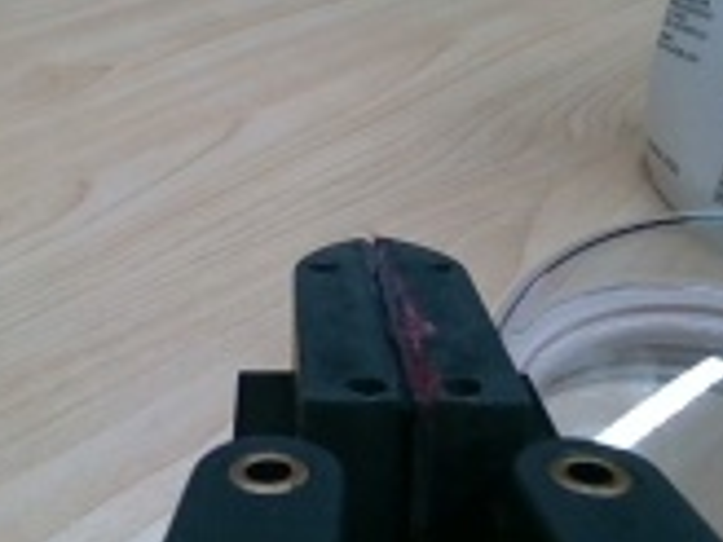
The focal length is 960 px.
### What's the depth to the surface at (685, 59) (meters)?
Roughly 0.303 m.

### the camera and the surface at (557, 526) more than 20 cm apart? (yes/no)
no

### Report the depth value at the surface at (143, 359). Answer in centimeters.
That's 25.6 cm.

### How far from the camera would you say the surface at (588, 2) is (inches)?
17.8 in, roughly.

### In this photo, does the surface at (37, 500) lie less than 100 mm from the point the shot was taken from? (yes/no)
no

